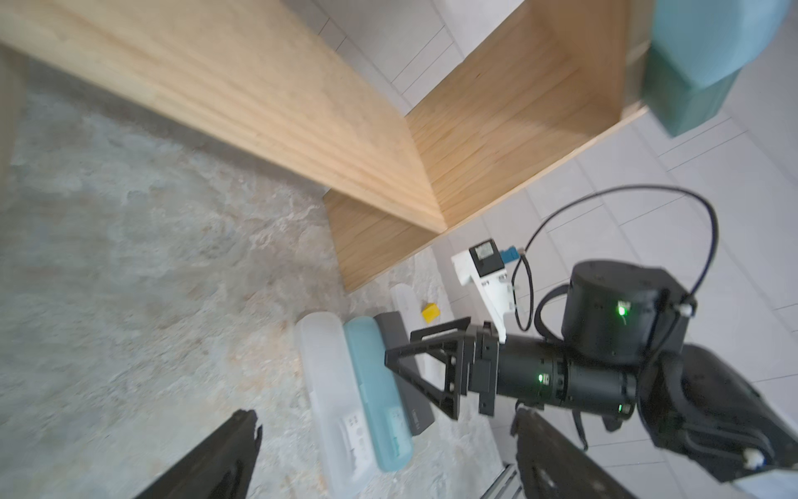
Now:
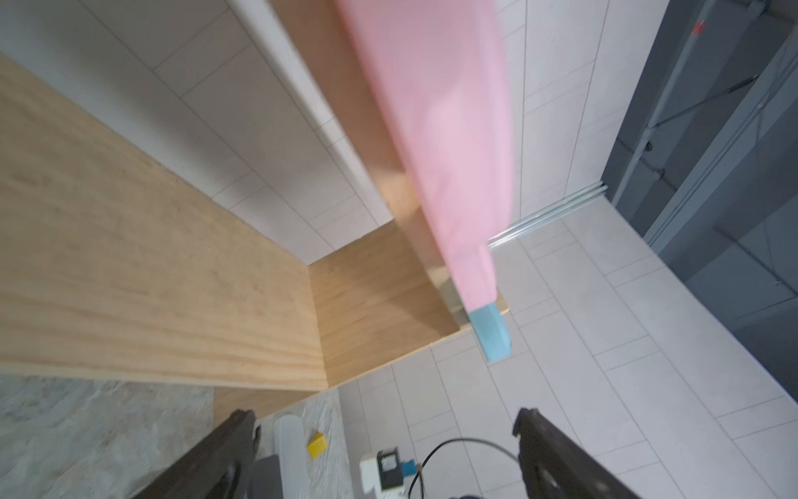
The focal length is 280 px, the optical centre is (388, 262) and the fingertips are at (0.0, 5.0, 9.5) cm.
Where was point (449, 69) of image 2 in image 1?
out of view
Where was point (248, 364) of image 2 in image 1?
[376, 182]
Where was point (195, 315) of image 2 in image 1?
[321, 122]
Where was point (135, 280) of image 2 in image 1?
[265, 72]
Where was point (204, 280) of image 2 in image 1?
[320, 95]
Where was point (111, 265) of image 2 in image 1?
[242, 52]
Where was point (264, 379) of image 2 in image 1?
[393, 200]
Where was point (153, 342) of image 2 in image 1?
[295, 132]
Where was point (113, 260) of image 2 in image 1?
[242, 48]
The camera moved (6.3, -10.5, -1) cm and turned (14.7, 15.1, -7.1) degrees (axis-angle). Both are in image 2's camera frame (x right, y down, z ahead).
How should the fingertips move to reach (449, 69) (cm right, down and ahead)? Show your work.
Same point in image 1: out of view, so can't triangulate
Depth ≈ 5.5 cm
Right of the camera ≈ 1.2 cm
Down from the camera ≈ -3.5 cm
From the fingertips = (right, down, depth) - fingertips = (1.2, -3.5, 5.5) - (0.0, 5.0, 9.5) = (1.2, -8.5, -4.0) cm
Between the fingers? no
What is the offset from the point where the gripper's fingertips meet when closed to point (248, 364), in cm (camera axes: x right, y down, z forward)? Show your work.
Same point in image 1: (376, 182)
Lens distortion: small, but non-square pixels can throw off triangulation
Depth ≈ 28.9 cm
Right of the camera ≈ -14.4 cm
Down from the camera ≈ 9.8 cm
From the fingertips = (right, down, depth) - fingertips = (-14.4, 9.8, 28.9) - (0.0, 5.0, 9.5) = (-14.4, 4.8, 19.4) cm
Between the fingers? no
